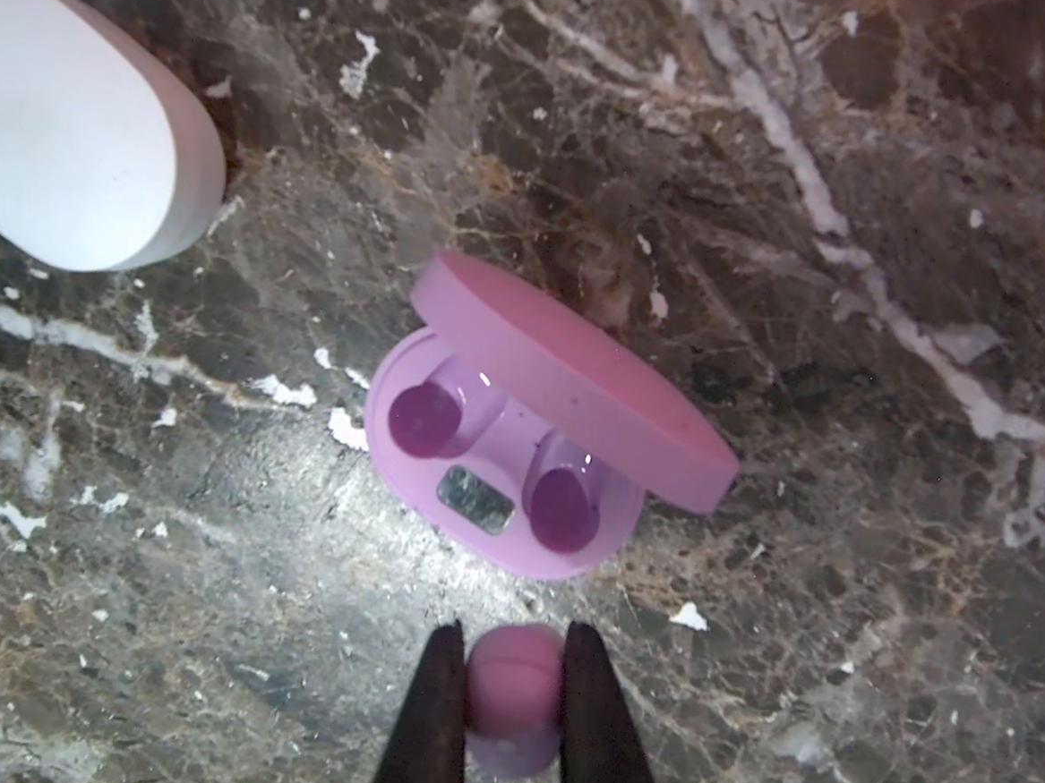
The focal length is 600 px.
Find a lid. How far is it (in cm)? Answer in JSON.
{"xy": [545, 355], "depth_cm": 8.5}
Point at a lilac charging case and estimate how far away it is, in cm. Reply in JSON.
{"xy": [516, 430], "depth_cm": 12.1}
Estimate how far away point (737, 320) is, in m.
0.13
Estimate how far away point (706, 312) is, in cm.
13.2
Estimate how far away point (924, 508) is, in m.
0.14
